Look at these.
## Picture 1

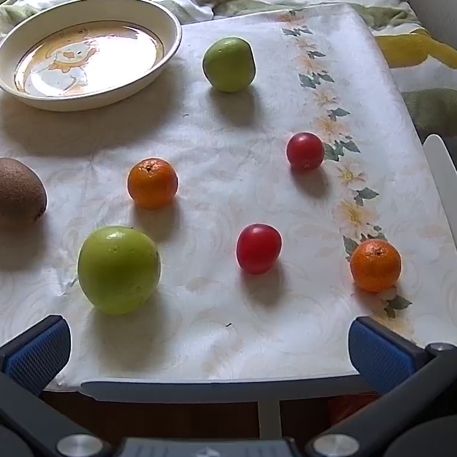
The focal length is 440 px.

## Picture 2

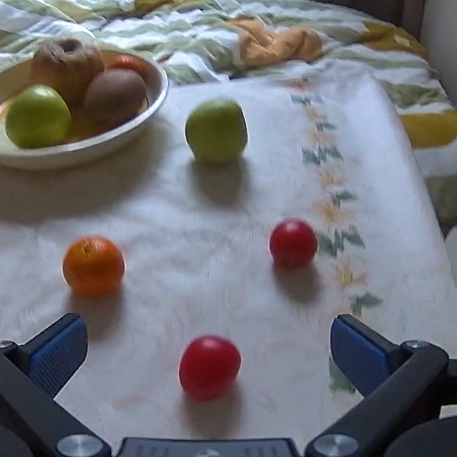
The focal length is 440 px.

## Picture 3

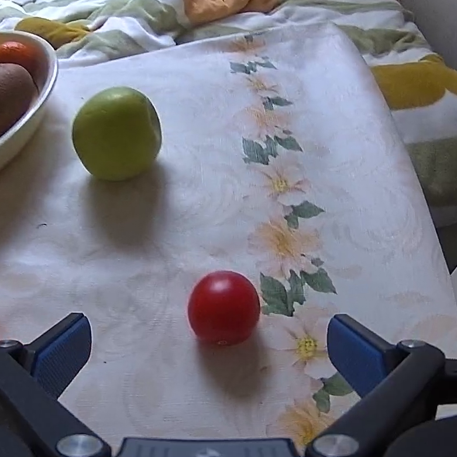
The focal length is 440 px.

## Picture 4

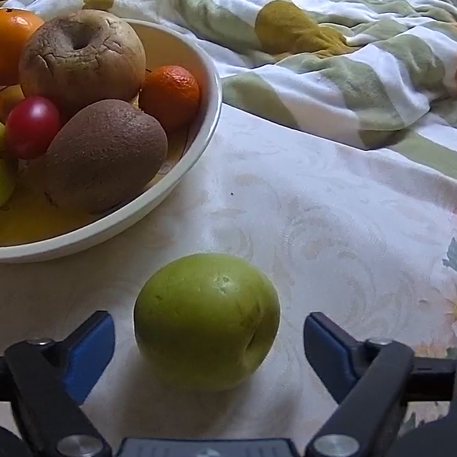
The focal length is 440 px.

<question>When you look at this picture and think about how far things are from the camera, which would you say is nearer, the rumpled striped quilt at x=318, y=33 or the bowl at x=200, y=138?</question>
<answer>the bowl</answer>
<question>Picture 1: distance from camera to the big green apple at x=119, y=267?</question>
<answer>Somewhere near 24.2 centimetres.</answer>
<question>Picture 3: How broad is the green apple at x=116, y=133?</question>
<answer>Just about 4.7 centimetres.</answer>
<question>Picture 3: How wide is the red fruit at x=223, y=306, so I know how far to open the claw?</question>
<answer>3.0 centimetres, roughly.</answer>
